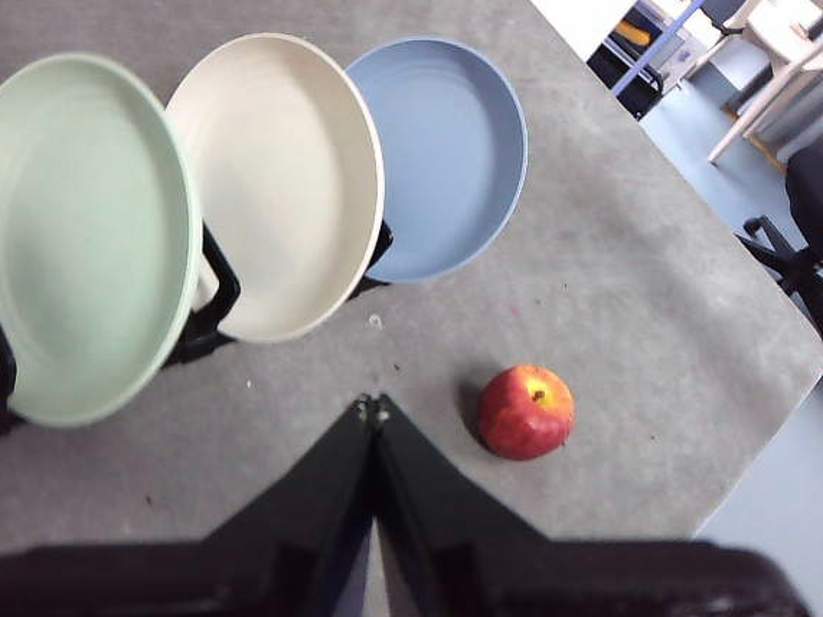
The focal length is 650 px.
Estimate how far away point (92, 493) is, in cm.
40.0
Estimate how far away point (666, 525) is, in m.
0.573
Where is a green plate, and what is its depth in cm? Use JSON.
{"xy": [71, 205], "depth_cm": 38.8}
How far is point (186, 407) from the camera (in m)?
0.452
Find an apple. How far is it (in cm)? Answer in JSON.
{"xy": [526, 402], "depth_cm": 50.2}
